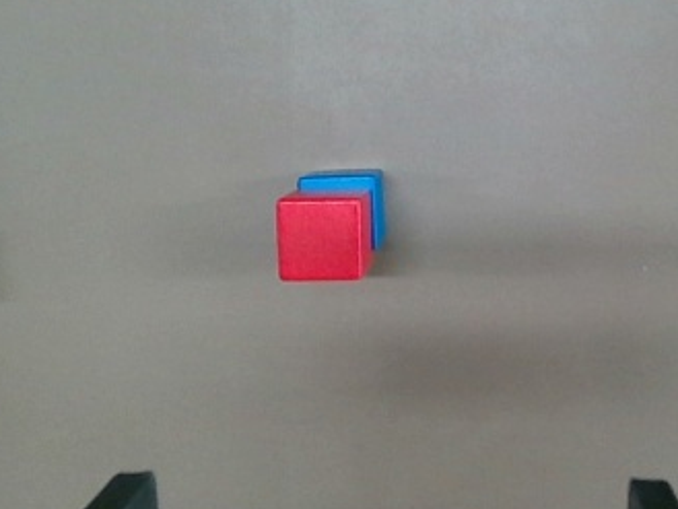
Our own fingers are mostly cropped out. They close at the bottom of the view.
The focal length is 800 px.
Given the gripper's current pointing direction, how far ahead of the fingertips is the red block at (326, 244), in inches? ~11.8 in
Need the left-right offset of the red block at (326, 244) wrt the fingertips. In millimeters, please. Left by 59 mm
